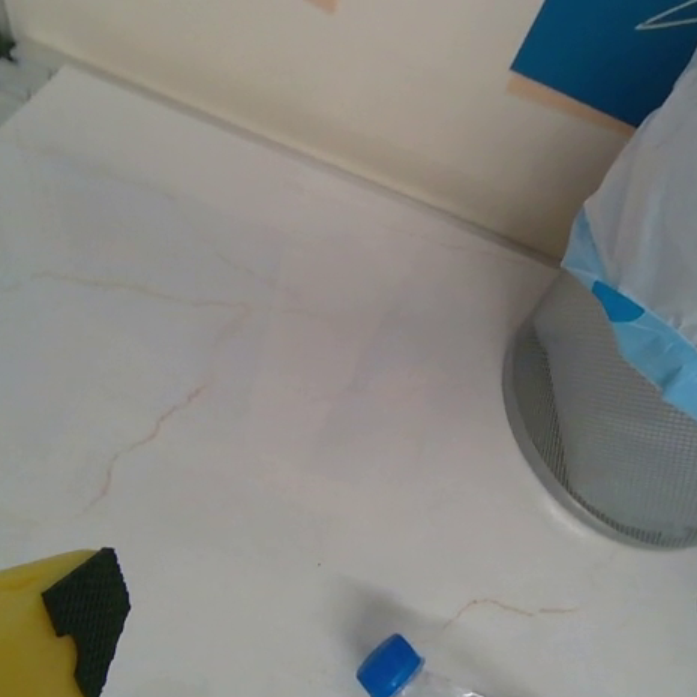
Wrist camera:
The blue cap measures 1 inch across.
